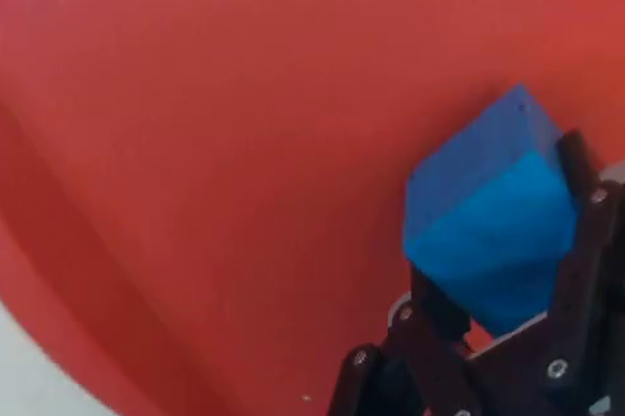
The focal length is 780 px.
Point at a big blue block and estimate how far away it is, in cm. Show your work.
Location: (491, 214)
Opposite edges: (431, 278), (560, 172)
Span in the image = sqrt((560 - 431)^2 + (278 - 172)^2) = 167 px
True span ≈ 4.9 cm
Distance = focal length * true span / span in the image = 780 * 4.9 / 167 = 22.9 cm
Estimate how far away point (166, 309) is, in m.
0.334
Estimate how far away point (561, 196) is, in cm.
22.0
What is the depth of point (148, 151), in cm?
28.7
